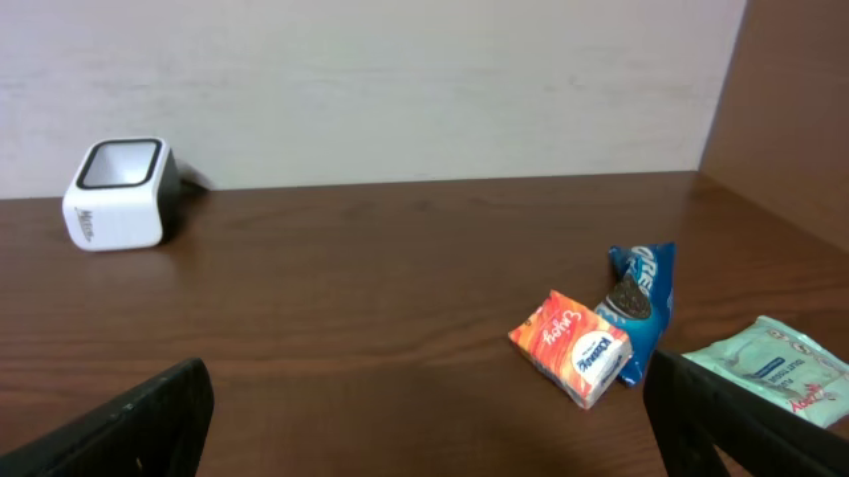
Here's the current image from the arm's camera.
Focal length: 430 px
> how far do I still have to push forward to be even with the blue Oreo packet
21.0 centimeters
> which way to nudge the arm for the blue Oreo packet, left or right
right
